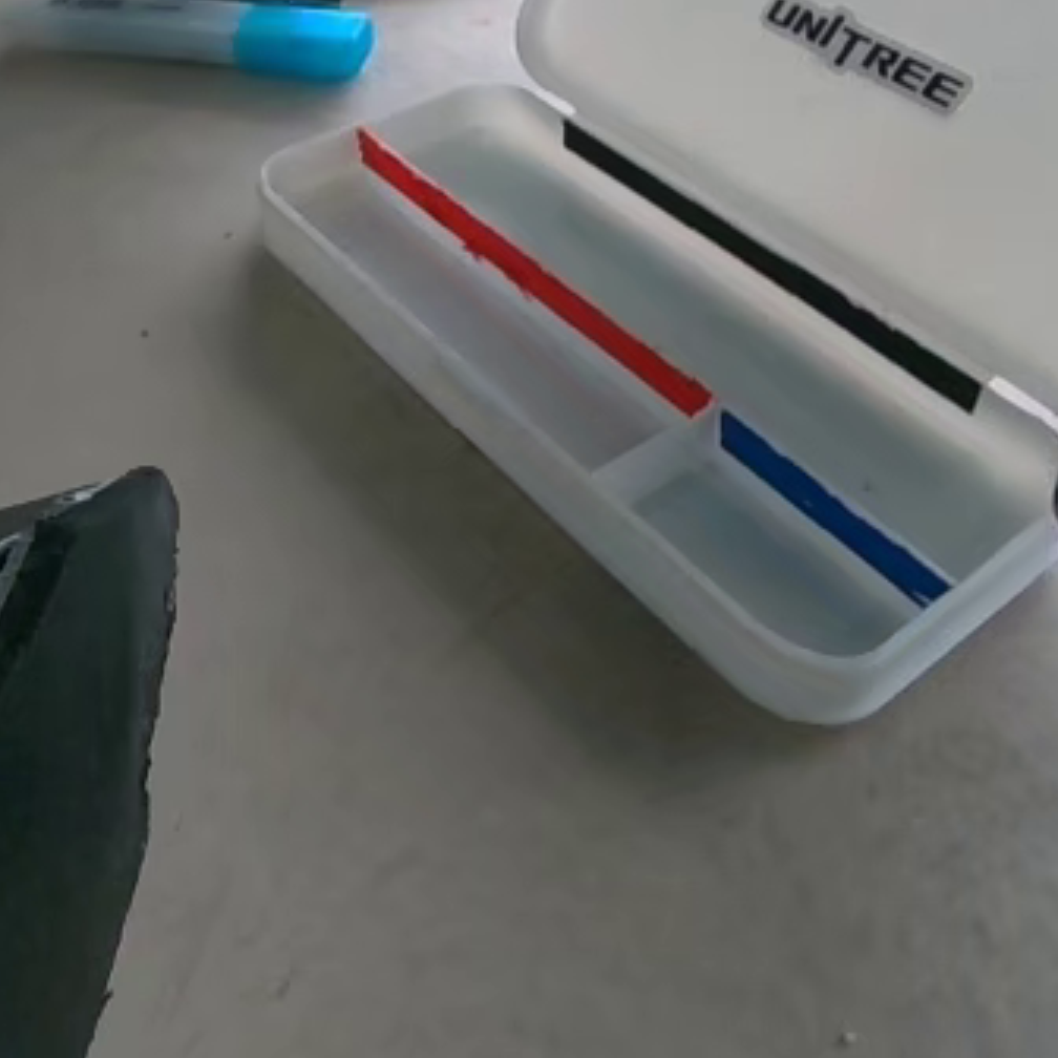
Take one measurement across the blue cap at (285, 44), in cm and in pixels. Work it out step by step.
True span ≈ 4.2 cm
Edge pixels: (234, 44), (373, 44)
Apparent span = 373 - 234 = 139 px
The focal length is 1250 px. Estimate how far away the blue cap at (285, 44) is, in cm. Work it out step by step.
Distance from the camera = focal length * true span / apparent span = 1250 * 4.2 / 139 = 37.8 cm
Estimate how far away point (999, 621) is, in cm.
23.5
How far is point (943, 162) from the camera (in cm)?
26.7
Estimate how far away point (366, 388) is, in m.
0.281
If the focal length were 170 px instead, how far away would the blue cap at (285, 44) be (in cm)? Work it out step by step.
Distance from the camera = focal length * true span / apparent span = 170 * 4.2 / 139 = 5.1 cm
